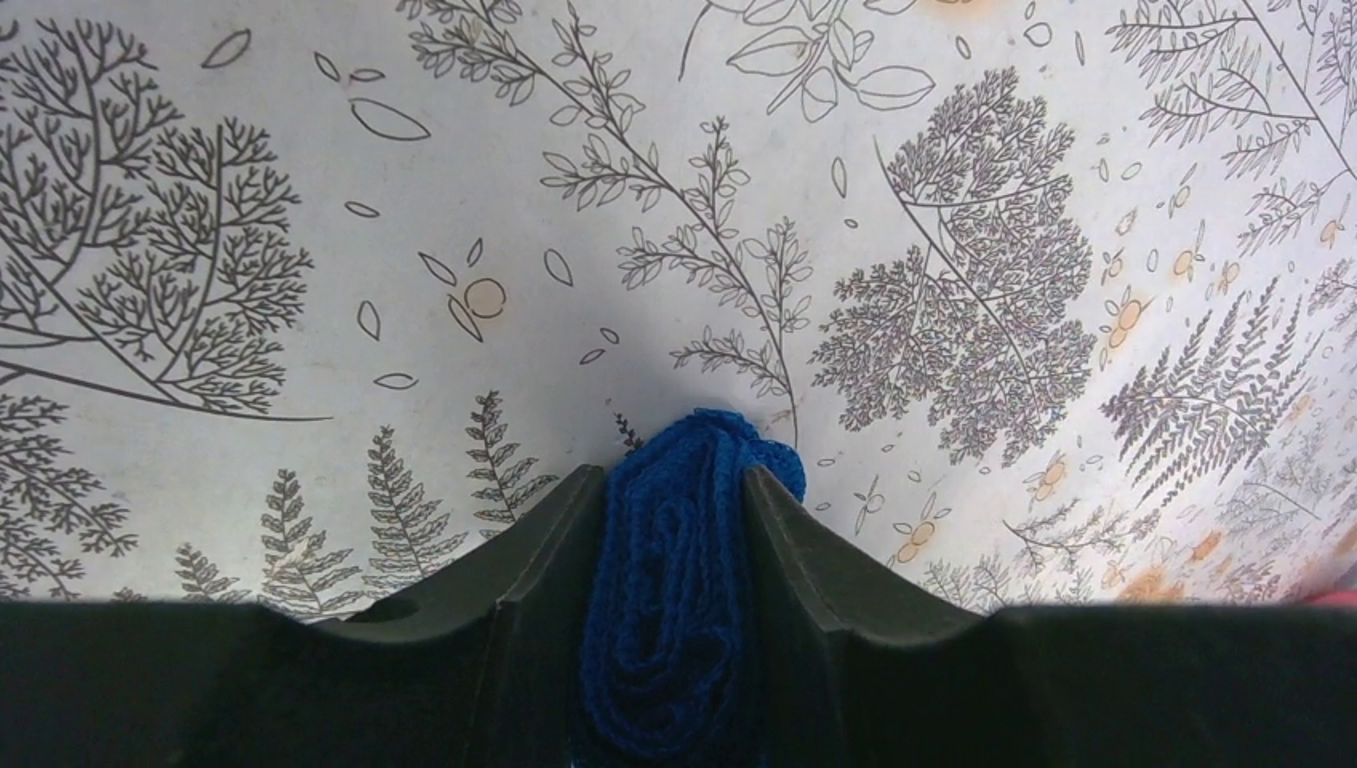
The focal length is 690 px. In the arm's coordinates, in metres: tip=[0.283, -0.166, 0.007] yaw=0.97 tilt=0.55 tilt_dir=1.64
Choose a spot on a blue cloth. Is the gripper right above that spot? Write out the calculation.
Blue cloth: at (671, 712)
Going straight down, the gripper lands at: (669, 480)
Error right in the picture ≈ -0.019 m
Error up in the picture ≈ -0.015 m
Picture right, in the arm's axes = (cos(yaw), sin(yaw)) = (cos(0.97), sin(0.97)) = (0.565, 0.825)
Picture up, in the arm's axes = (-sin(yaw), cos(yaw)) = (-0.825, 0.565)
Move = error right × picture right + error up × picture up = -0.019 × (0.565, 0.825) + (-0.015) × (-0.825, 0.565) = (0.002, -0.024) m
Target = tip + move = (0.283, -0.166) + (0.002, -0.024) = (0.285, -0.190) m
Distance to move = √(0.002² + (-0.024)²) = 0.024 m
Lined up (within 0.02 m)? 0.024 ≥ 0.02, so no
